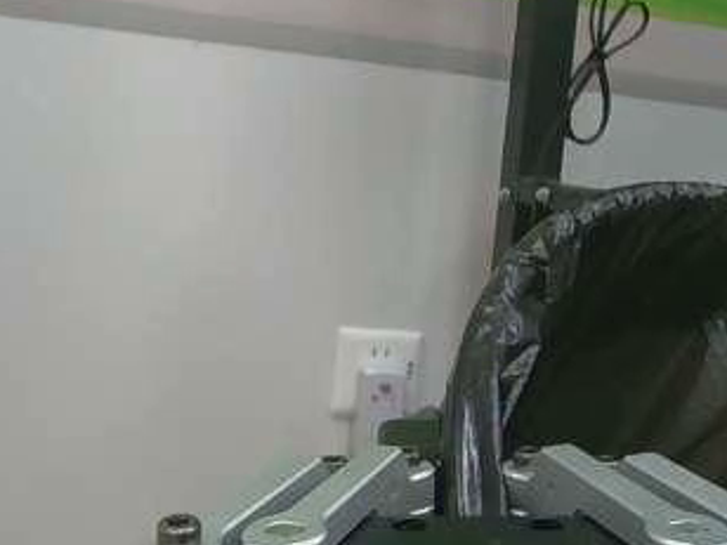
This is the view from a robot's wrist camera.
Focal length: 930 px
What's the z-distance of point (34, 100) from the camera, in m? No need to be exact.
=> It's about 0.82m away.
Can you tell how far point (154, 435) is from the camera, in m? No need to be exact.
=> Depth: 0.87m.
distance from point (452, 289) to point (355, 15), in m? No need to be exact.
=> Just about 0.28m.
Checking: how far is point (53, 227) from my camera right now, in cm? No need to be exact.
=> 84cm from the camera.
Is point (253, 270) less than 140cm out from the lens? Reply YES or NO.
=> YES
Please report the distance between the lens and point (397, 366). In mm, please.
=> Depth: 899mm.
